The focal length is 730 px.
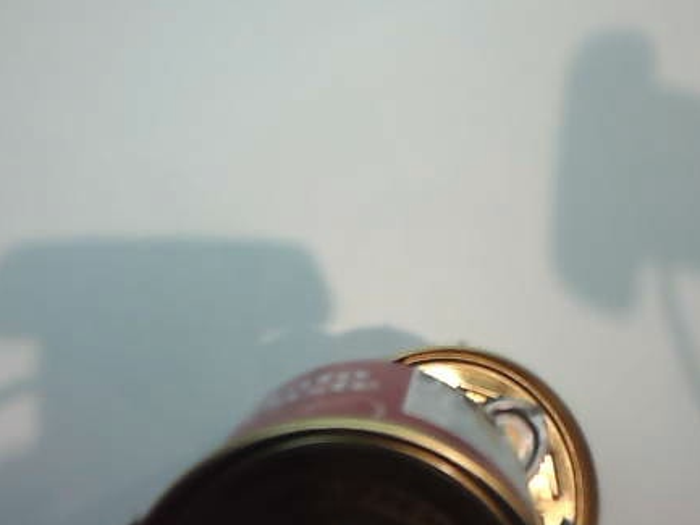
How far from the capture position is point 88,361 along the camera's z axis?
0.640 ft

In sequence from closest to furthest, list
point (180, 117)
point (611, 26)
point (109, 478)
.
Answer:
point (109, 478) < point (180, 117) < point (611, 26)

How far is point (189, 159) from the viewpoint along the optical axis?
0.208 meters

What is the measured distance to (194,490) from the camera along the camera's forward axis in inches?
3.26

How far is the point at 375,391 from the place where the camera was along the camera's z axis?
0.316ft

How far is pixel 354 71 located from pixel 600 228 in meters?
0.088

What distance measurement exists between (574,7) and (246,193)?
121mm

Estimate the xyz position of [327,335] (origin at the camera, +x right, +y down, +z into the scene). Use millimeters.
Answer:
(-6, 20, 202)

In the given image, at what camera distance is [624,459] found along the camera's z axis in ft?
0.668

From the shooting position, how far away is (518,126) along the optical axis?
22.0 centimetres

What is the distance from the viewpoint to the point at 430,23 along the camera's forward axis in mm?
224

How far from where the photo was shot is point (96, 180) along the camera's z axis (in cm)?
20.4

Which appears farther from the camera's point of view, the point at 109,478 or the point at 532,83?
the point at 532,83

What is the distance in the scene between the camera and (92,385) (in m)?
0.194

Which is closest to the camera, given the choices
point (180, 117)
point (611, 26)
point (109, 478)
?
point (109, 478)

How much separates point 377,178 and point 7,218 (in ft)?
0.320

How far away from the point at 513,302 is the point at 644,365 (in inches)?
1.71

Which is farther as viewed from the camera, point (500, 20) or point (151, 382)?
point (500, 20)

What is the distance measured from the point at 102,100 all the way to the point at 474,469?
166 mm

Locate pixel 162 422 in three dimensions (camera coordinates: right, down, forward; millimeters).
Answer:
(-47, 41, 194)

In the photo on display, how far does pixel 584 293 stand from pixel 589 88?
0.217 ft

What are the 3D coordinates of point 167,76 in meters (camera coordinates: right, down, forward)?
(-0.051, -0.052, 0.212)

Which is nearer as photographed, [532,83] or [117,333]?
[117,333]
